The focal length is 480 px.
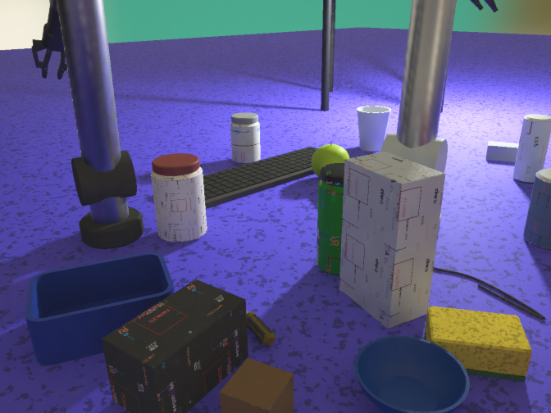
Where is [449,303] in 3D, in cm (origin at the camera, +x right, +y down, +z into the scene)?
(22.0, 12.3, 61.1)

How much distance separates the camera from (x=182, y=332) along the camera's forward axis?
1.463ft

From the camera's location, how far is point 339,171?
632 millimetres

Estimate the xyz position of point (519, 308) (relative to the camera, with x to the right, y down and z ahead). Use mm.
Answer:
(300, 126, 597)

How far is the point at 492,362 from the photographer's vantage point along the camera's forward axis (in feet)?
1.586

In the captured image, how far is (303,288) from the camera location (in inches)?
25.48

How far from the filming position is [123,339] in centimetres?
43.7

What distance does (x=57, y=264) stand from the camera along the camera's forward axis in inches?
28.26

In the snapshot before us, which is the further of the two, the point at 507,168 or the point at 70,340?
the point at 507,168

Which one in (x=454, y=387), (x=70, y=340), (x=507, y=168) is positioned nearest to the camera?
(x=454, y=387)

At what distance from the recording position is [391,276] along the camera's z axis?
539 mm

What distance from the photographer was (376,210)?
53.9 centimetres

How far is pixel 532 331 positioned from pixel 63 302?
0.564m

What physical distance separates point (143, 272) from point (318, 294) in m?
0.231

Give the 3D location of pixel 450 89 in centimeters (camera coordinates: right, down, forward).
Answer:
(73.0, -48.7, 202.2)

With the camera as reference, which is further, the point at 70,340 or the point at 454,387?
the point at 70,340

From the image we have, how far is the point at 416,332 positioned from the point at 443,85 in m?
0.364

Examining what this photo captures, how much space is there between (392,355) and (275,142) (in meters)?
0.884

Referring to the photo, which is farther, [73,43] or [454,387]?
[73,43]

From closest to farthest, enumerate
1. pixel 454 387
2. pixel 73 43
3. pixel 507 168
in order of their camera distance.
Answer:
pixel 454 387 < pixel 73 43 < pixel 507 168

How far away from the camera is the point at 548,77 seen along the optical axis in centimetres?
228.2

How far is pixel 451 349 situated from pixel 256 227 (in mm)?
411

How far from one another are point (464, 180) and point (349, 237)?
53.0cm
